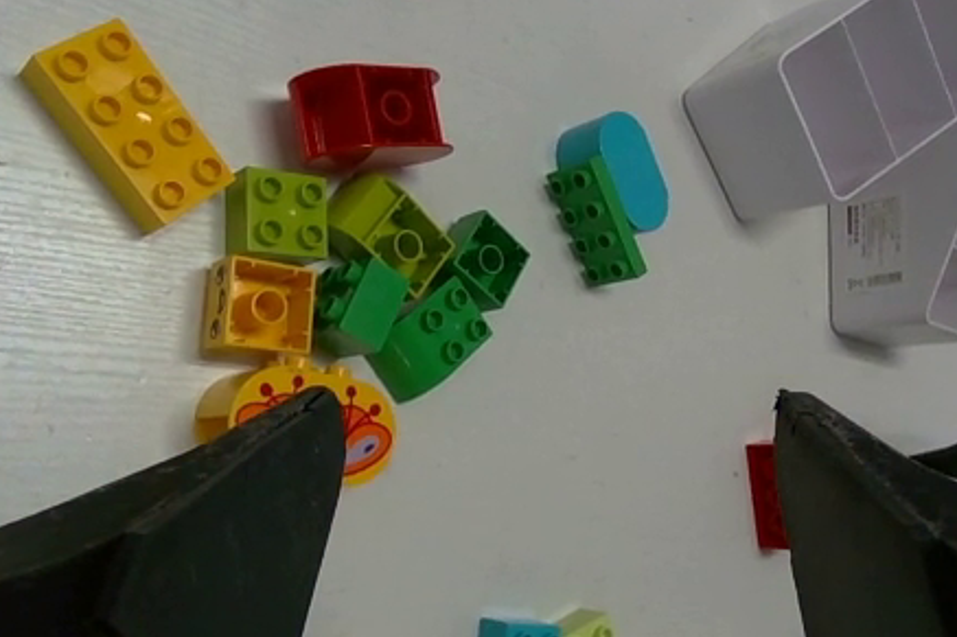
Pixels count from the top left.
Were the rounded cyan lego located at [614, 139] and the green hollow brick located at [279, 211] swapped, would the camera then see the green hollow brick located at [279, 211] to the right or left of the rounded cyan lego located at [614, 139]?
Right
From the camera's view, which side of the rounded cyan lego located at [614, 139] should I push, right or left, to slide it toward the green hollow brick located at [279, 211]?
Right
